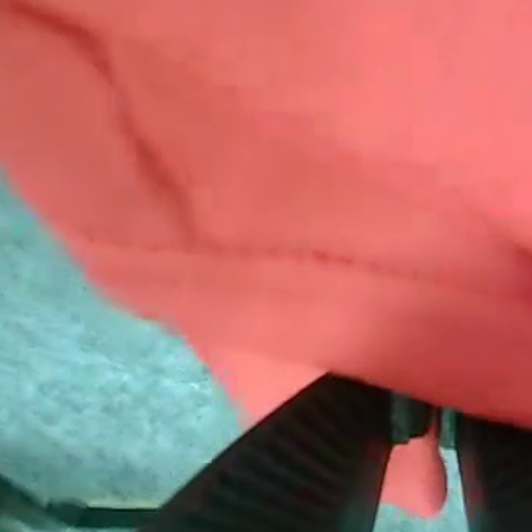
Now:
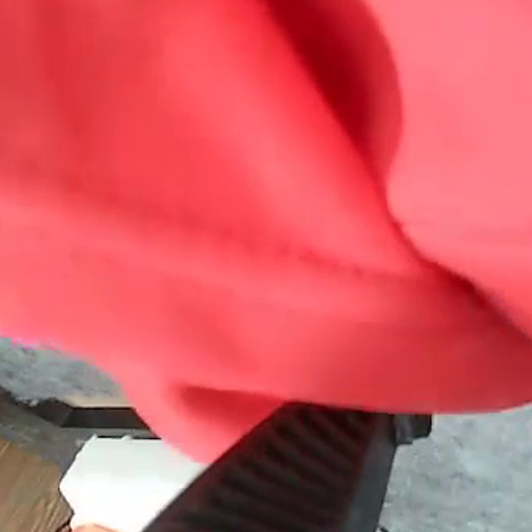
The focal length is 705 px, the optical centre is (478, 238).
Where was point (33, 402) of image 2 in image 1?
[48, 504]
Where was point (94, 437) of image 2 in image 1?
out of view
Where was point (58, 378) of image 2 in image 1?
[96, 485]
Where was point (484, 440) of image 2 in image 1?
out of view
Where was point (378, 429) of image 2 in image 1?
on the gripper
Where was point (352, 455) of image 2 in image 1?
on the gripper
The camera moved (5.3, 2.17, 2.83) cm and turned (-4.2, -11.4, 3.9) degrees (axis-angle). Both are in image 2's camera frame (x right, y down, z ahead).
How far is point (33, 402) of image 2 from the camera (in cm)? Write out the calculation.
Same point in image 1: (48, 504)
Lens distortion: small
Without the rotation = (48, 504) rotated by (4.2, 11.4, -3.9) degrees = (244, 447)
Disparity in x = 244 - 33 = 211 px
Pixels from centre = 244 - 478 = -234 px
Depth = (focal length · move right - pixels from centre · move ahead) / disparity = (705 · 5.3 - (-234) · 2.83) / 211 = (3736.5 - (-662.22)) / 211 = 4398.72 / 211 = 20.8 cm
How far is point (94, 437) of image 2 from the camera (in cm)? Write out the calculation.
Same point in image 1: out of view, so can't triangulate
Depth ≈ 21.0 cm
